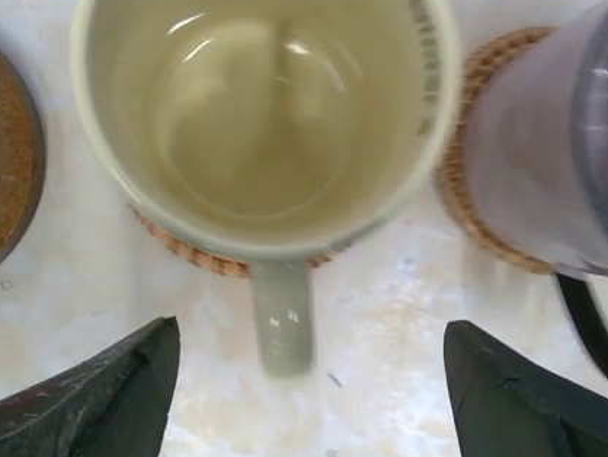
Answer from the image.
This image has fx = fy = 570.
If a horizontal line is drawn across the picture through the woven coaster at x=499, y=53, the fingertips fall below it.
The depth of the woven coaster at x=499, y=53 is 8.9 in.
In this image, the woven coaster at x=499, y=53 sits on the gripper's right.
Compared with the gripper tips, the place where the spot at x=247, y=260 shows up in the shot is higher.
